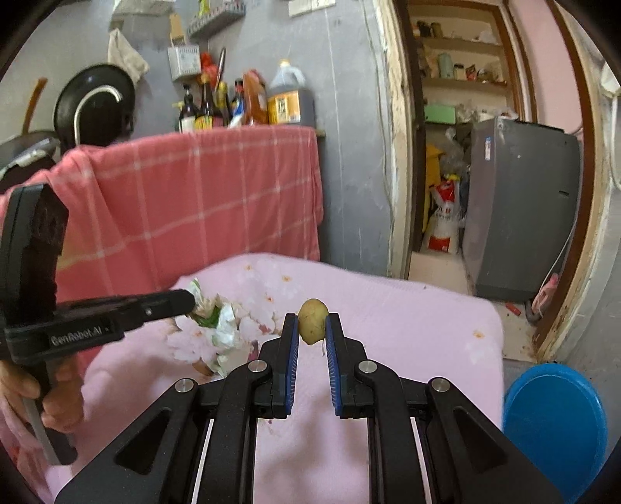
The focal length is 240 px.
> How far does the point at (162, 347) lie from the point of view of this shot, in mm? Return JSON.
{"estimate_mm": 223}
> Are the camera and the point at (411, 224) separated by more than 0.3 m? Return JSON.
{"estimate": true}
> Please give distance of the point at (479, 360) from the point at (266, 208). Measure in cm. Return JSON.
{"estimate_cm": 47.0}
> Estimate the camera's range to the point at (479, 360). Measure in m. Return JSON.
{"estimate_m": 0.172}
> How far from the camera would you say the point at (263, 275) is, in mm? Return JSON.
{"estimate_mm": 358}
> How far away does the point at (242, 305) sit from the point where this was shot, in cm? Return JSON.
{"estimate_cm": 29.8}
